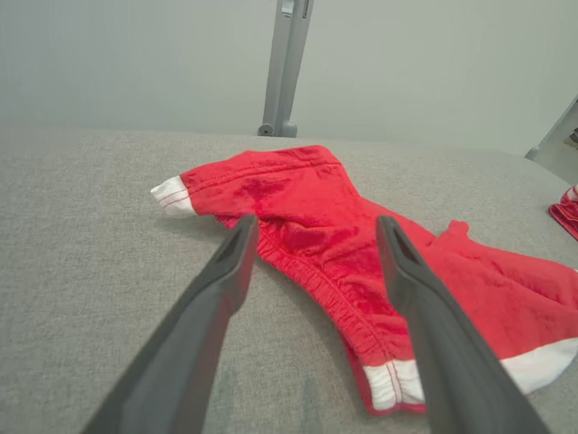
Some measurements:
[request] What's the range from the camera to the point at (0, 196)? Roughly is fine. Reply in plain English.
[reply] The z-distance from the camera to the point at (0, 196) is 0.24 m.
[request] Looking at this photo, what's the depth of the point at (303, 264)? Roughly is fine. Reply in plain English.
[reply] The distance between the camera and the point at (303, 264) comes out to 0.21 m.
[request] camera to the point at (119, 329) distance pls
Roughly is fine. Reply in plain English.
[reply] The point at (119, 329) appears at a camera distance of 0.18 m.
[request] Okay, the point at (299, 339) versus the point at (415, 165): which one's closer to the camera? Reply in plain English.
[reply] Out of the point at (299, 339) and the point at (415, 165), closest to the camera is the point at (299, 339).
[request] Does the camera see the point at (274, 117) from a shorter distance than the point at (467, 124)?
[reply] Yep.
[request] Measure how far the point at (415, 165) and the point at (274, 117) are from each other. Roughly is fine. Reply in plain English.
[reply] As the crow flies, the point at (415, 165) to the point at (274, 117) is 0.40 m.
